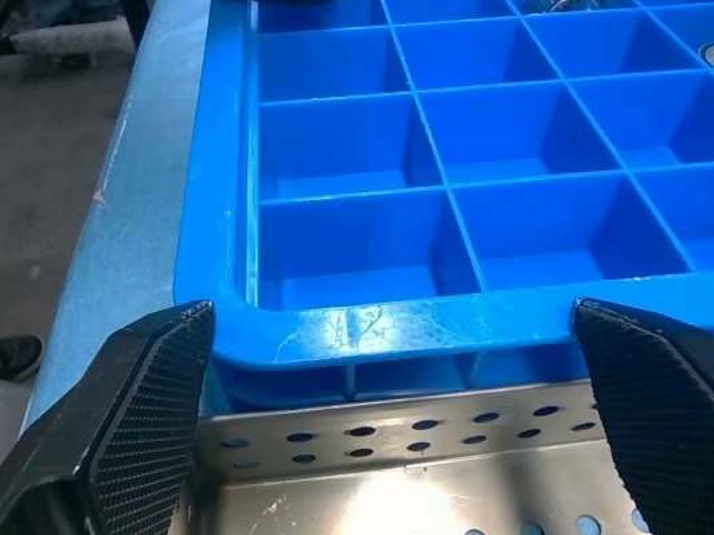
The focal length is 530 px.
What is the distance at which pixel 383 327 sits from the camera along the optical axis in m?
0.097

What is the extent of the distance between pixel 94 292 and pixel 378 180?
0.354ft

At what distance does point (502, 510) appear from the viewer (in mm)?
136

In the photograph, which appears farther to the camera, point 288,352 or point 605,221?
point 605,221

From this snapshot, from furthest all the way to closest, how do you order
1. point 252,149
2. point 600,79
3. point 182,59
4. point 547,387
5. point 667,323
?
point 182,59 → point 600,79 → point 252,149 → point 547,387 → point 667,323

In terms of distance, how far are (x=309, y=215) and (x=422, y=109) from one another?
5.6 centimetres

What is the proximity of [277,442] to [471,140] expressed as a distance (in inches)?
4.97

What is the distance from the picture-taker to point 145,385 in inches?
2.75

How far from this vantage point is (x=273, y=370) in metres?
0.094

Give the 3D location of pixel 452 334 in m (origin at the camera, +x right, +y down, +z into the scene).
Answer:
(0.017, 0.012, 0.097)

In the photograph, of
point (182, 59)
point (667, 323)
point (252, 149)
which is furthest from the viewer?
point (182, 59)

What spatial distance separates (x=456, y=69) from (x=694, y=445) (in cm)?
17.5

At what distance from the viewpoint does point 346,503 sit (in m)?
0.136

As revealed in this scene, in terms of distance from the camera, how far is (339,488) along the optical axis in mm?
138

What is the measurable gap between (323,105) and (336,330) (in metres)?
0.097

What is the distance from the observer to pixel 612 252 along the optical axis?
163 mm

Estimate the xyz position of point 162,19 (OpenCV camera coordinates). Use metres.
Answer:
(-0.118, -0.150, 0.312)

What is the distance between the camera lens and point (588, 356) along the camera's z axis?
93 mm

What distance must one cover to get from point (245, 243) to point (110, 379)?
0.201ft

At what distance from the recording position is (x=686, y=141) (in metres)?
0.198

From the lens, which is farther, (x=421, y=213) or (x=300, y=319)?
(x=421, y=213)

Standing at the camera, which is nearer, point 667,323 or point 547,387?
point 667,323

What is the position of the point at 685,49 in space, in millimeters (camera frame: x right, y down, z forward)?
(119, -79, 194)
